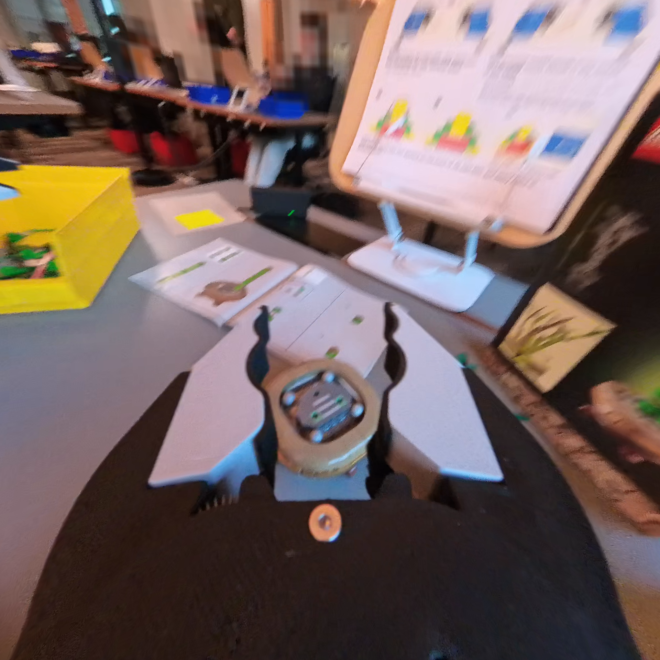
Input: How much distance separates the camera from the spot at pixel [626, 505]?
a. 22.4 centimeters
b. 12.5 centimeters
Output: a
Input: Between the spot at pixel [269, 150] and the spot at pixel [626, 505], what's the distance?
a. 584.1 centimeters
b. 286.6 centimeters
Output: b
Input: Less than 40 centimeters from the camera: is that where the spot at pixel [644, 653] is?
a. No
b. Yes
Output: b
